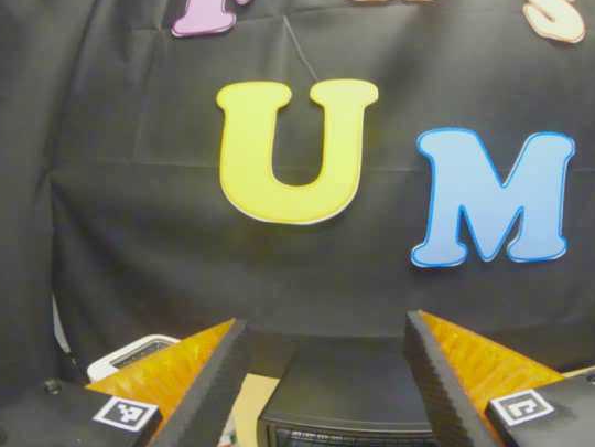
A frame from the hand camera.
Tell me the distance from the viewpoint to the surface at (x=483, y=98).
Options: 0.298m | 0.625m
0.625m

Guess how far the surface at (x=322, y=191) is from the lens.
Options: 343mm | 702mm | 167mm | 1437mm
702mm

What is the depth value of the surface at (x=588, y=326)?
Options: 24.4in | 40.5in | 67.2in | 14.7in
24.4in

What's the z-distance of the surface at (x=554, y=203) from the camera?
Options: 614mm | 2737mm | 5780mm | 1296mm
614mm

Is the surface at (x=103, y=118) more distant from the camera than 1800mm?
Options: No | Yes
No

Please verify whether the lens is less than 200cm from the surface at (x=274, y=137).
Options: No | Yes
Yes

